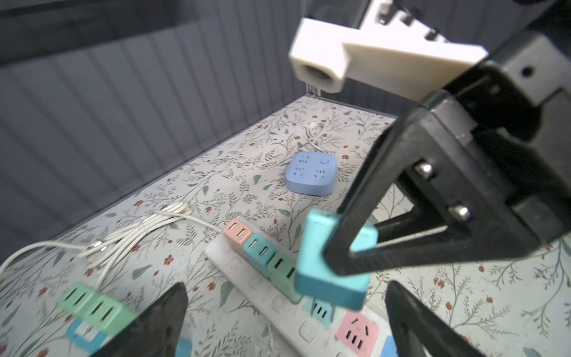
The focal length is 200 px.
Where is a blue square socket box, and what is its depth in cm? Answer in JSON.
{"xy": [310, 175], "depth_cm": 39.3}
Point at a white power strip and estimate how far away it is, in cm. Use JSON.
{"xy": [278, 308], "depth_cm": 23.7}
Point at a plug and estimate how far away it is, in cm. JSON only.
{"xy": [330, 278], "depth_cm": 10.9}
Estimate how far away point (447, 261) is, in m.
0.086
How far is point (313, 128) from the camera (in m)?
0.573
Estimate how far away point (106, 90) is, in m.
0.414
